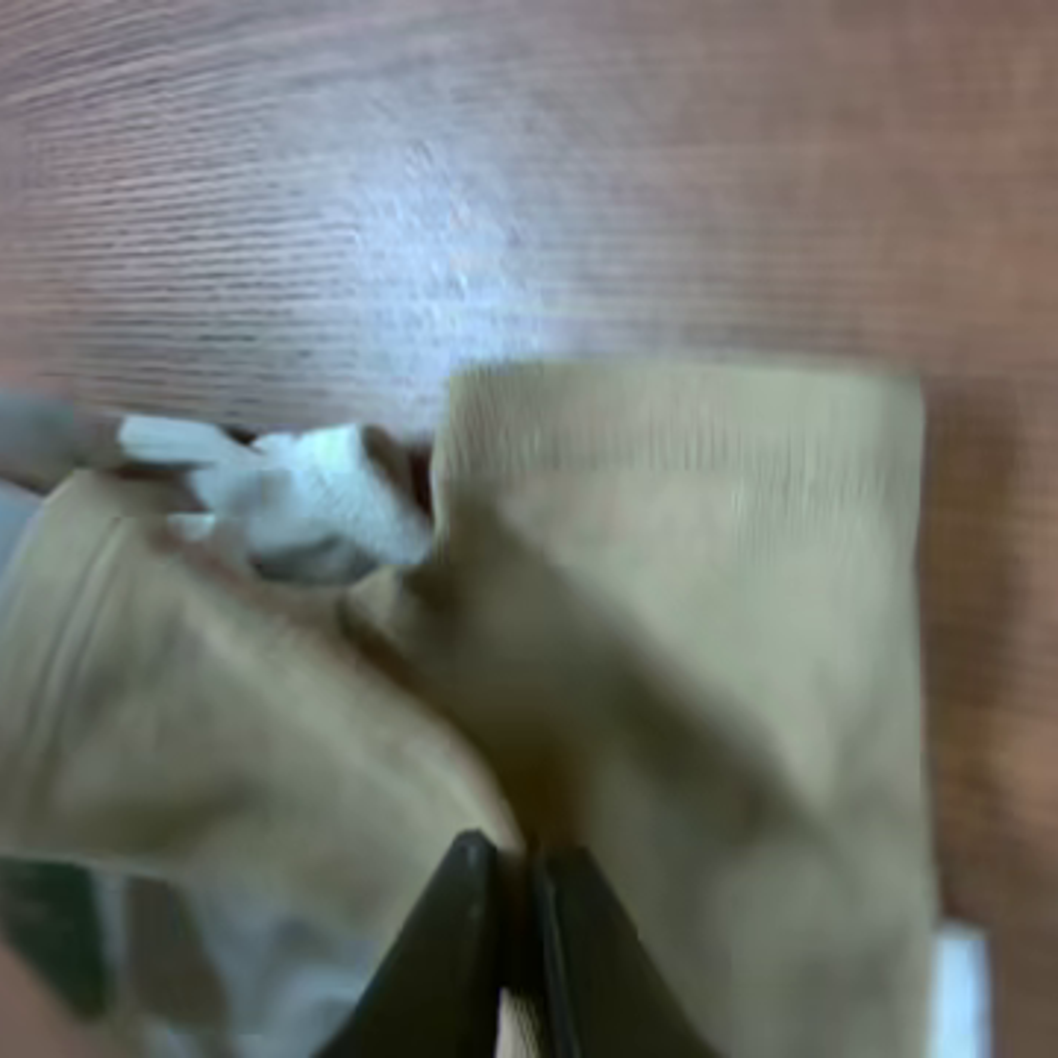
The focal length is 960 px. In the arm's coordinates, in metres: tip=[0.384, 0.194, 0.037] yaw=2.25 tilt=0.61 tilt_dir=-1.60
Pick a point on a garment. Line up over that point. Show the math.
Garment: pixel (618, 680)
Spot straight below the gripper: (660, 777)
Gap right in the image ≈ -0.005 m
Gap up in the image ≈ 0.013 m
Image right, in the arm's axes = (cos(yaw), sin(yaw)) = (cos(2.25), sin(2.25)) = (-0.628, 0.778)
Image up, in the arm's axes = (-sin(yaw), cos(yaw)) = (-0.778, -0.628)
Move = gap right × image right + gap up × image up = -0.005 × (-0.628, 0.778) + 0.013 × (-0.778, -0.628) = (-0.007, -0.012) m
Target = tip + move = (0.384, 0.194) + (-0.007, -0.012) = (0.377, 0.182) m
Length of the move = √((-0.007)² + (-0.012)²) = 0.014 m
Lined up already (within 0.02 m)? 0.014 < 0.02, so yes
